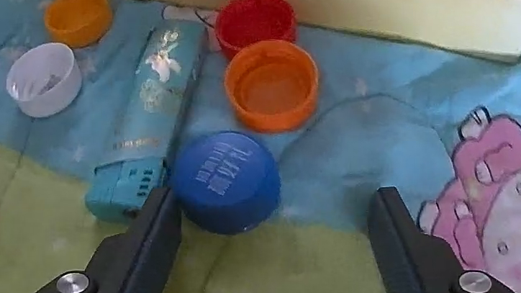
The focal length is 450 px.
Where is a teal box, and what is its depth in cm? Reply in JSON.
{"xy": [146, 113], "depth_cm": 13.9}
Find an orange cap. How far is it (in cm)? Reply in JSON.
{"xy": [273, 84], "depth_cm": 14.9}
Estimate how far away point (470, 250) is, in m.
0.11
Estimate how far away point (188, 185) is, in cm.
11.7
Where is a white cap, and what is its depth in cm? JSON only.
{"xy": [44, 80], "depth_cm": 15.7}
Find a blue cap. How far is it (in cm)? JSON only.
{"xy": [224, 181], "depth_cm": 11.7}
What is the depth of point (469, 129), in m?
0.14
